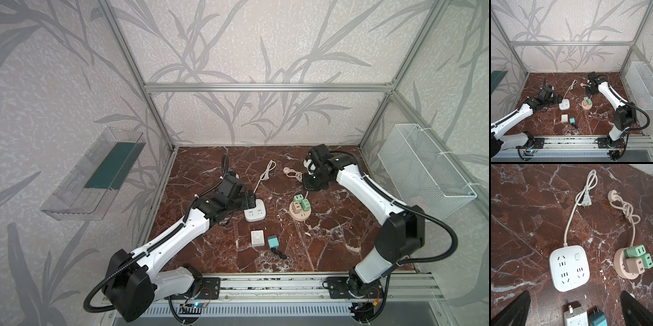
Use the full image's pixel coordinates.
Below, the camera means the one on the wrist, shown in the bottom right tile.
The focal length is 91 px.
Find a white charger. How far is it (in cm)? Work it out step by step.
Location: (575, 316)
Edges: (563, 315), (587, 315)
Apparent span = 587 - 563 = 24 px
Actual span ~ 5.7 cm
Depth = focal length * actual span / apparent span = 91 * 5.7 / 24 = 21.6 cm
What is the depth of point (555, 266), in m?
0.215
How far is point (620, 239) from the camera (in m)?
0.348
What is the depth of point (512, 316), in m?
0.068
